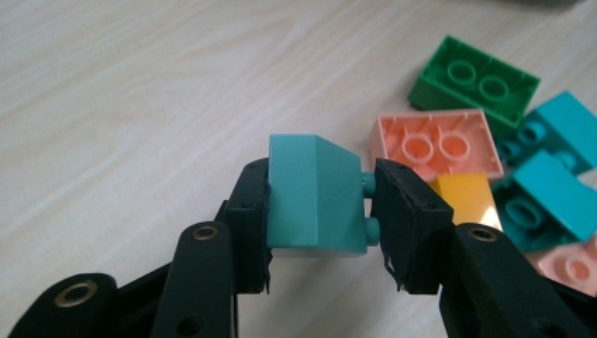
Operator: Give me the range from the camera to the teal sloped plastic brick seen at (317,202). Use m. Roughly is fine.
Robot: 0.09 m
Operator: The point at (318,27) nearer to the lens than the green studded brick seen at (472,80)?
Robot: no
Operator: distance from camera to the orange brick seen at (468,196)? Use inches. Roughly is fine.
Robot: 4 in
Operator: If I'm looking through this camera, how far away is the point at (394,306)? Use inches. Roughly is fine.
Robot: 5 in
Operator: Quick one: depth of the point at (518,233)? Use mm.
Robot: 134 mm
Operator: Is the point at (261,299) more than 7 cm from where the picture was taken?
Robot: yes
